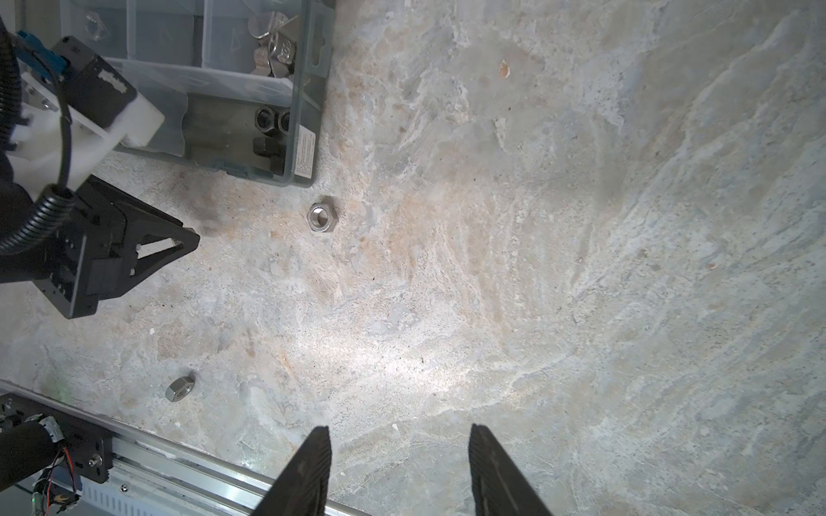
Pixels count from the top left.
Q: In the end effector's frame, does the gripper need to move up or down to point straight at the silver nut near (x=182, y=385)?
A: Down.
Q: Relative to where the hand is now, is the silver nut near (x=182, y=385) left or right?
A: Left.
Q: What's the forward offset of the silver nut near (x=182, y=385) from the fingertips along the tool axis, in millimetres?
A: 180 millimetres.
